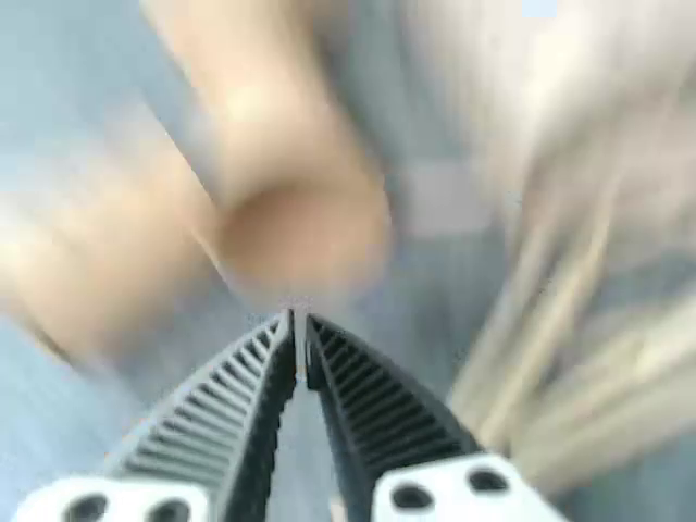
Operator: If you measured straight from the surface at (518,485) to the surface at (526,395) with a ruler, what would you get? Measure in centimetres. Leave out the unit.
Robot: 8.8
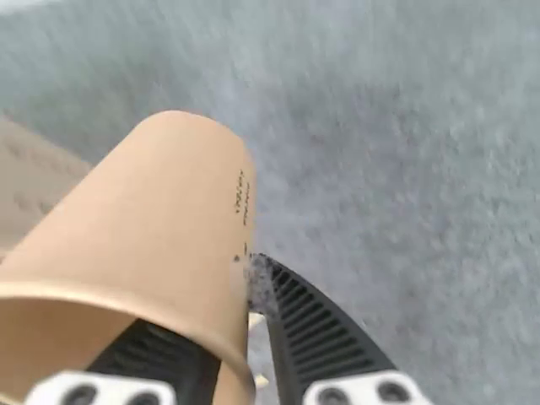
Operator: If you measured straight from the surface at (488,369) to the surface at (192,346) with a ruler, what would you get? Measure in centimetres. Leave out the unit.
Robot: 27.5
